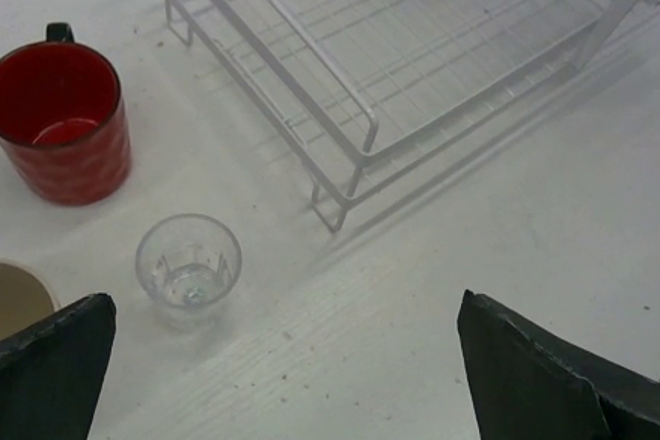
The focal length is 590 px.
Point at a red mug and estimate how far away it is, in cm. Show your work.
Location: (51, 101)
Edge pixels: (18, 48), (112, 190)
Span in pixels = sqrt((112 - 18)^2 + (190 - 48)^2) = 170 px
Real span ≈ 11.3 cm
Depth = focal length * real span / span in pixels = 590 * 11.3 / 170 = 39.2 cm
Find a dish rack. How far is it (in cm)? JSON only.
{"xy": [386, 20], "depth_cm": 56.8}
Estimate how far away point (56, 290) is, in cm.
40.8
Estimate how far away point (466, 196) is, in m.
0.489
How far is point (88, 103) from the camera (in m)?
0.441
